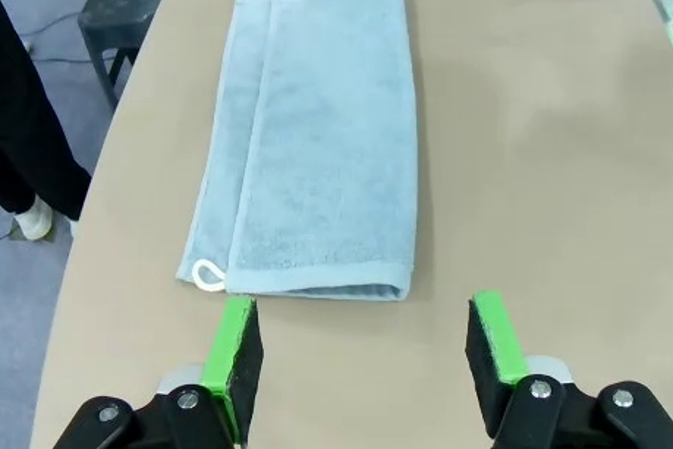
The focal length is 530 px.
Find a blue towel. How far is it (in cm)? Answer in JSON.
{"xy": [308, 195], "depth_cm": 43.8}
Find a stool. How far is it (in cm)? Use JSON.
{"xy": [116, 16], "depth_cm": 127.9}
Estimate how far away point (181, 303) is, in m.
0.396
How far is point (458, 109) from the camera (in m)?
0.481
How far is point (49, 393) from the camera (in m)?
0.356
